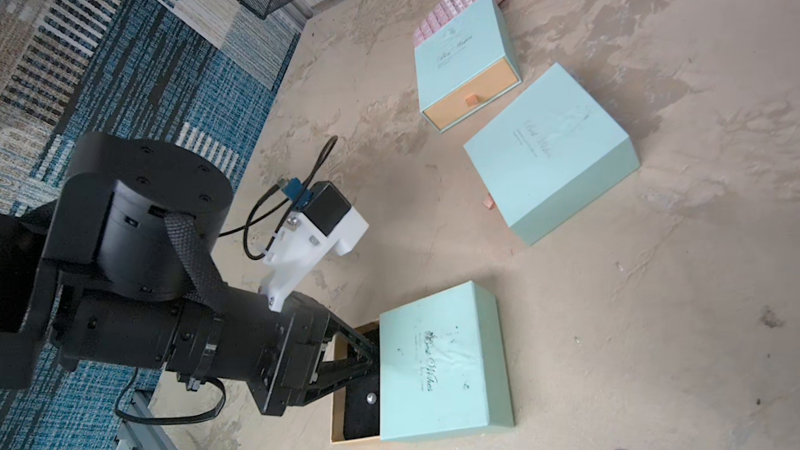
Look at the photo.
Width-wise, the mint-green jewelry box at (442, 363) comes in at 3.8in.
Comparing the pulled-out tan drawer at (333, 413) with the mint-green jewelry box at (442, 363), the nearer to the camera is the mint-green jewelry box.
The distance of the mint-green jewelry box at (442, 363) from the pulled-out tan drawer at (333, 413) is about 4.8in.
